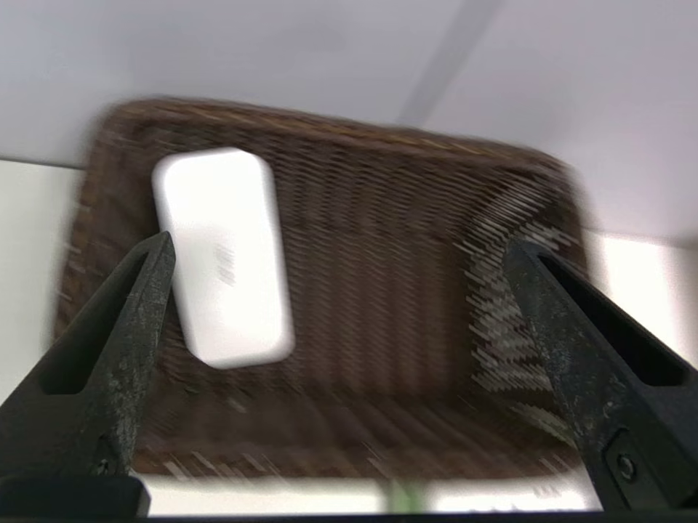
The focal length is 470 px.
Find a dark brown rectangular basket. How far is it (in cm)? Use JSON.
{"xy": [408, 391], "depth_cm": 33.8}
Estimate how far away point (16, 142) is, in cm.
34.5
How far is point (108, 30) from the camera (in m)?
0.24
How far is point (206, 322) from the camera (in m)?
0.30
